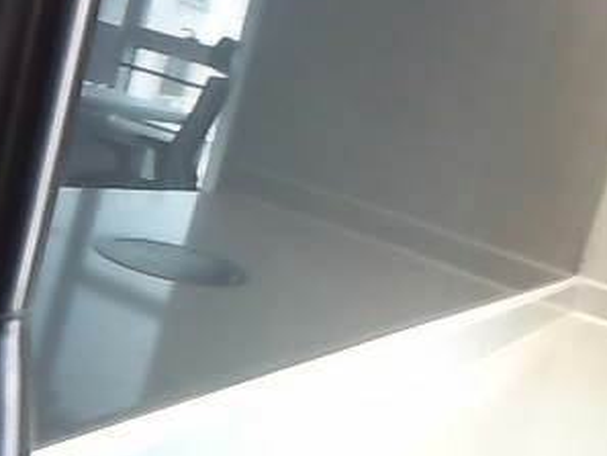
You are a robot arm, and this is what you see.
What's the z-distance of the surface at (99, 138) from the camera in mm? 331 millimetres
How far apart are the surface at (342, 346) and the surface at (231, 228) in real space, point to point in mm? 182 millimetres
Find the depth of the surface at (213, 291). Use mm. 425 millimetres
Give me the depth of the surface at (95, 144). Use mm. 329 millimetres
Estimate the distance from the camera to the surface at (262, 209). Use mm. 442 millimetres
